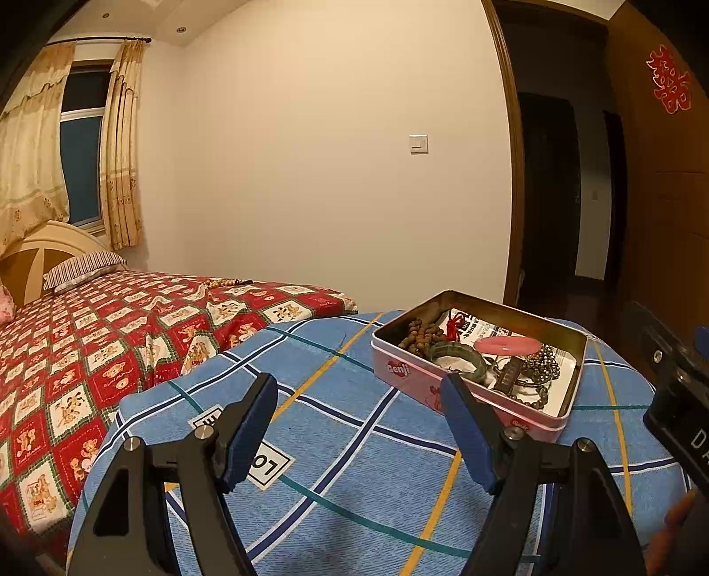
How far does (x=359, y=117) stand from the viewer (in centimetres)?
112.8

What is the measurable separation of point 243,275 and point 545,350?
184.5 cm

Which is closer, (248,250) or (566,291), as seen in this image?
(248,250)

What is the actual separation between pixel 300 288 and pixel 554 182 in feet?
9.101

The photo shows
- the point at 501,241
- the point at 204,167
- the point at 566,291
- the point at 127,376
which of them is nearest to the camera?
the point at 127,376

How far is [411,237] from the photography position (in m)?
1.281

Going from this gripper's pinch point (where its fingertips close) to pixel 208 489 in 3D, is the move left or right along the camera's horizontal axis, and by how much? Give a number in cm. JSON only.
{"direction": "left", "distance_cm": 3.7}

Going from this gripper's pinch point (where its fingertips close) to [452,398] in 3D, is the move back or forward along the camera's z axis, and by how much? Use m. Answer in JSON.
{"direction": "back", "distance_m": 0.031}

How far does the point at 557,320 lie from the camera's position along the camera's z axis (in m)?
0.326

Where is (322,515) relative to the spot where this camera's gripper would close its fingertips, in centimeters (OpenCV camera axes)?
(-2.2, 9.8, 0.4)

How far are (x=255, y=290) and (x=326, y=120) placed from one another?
3.710 feet

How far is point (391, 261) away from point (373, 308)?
0.287 metres

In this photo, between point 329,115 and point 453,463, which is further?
point 329,115

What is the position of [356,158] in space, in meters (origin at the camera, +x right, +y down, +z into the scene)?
(-0.006, -0.734, 1.222)

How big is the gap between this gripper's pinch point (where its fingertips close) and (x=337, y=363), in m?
0.164

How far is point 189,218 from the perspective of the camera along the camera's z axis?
70.39 inches

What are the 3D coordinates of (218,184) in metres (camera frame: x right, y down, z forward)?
(-0.952, -0.835, 1.568)

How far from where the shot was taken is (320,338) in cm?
32.7

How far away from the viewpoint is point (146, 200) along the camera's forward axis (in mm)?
1534

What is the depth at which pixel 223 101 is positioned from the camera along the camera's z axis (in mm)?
1306

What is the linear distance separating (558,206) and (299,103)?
98.58 inches

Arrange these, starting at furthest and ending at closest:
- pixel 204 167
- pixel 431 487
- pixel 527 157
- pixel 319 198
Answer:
pixel 527 157 > pixel 204 167 > pixel 319 198 > pixel 431 487

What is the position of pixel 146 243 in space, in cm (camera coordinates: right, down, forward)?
(-166.9, -49.3, 165.1)

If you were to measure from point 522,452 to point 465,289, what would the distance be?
1314 mm

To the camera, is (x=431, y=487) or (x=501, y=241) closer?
(x=431, y=487)

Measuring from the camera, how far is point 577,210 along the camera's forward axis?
1.986 metres

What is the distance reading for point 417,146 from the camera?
1.096 metres
